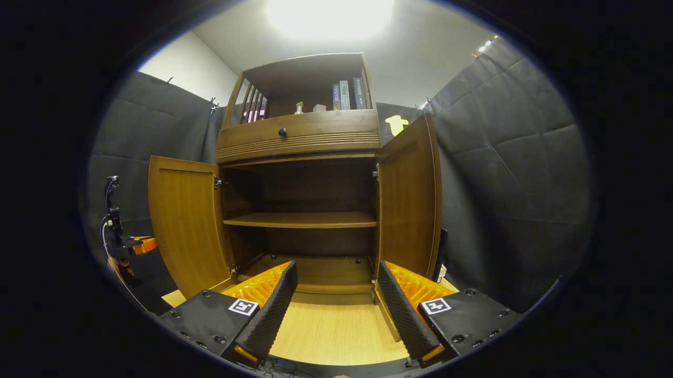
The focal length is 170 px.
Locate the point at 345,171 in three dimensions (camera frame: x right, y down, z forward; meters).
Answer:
(0.035, -0.117, 0.792)

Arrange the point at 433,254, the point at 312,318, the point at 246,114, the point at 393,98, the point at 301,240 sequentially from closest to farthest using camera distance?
1. the point at 433,254
2. the point at 312,318
3. the point at 246,114
4. the point at 301,240
5. the point at 393,98

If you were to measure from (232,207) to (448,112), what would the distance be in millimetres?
1364

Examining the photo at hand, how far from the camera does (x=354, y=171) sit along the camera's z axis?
2.597ft

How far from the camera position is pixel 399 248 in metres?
0.304

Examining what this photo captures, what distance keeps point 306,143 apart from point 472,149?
85.5cm

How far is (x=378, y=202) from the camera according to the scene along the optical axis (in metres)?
0.469

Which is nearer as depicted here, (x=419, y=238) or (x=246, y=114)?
(x=419, y=238)

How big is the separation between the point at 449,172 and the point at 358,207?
69.2 centimetres

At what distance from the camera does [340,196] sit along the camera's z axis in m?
0.798

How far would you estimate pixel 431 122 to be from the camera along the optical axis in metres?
0.177

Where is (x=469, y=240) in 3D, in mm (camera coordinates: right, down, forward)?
(755, 309, 713)

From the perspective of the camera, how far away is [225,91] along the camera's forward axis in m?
1.107

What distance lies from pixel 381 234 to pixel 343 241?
0.441m

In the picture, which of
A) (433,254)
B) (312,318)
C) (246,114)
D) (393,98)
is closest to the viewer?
(433,254)

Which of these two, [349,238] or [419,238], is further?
[349,238]

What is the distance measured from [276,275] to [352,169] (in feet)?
2.354

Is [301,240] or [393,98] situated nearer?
[301,240]

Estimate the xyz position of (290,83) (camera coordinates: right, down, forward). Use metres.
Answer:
(-0.249, -0.658, 0.688)

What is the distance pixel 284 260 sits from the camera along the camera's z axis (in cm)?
75.0

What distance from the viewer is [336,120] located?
459 millimetres

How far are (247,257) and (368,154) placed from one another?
2.226 ft

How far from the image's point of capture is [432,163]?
181 millimetres
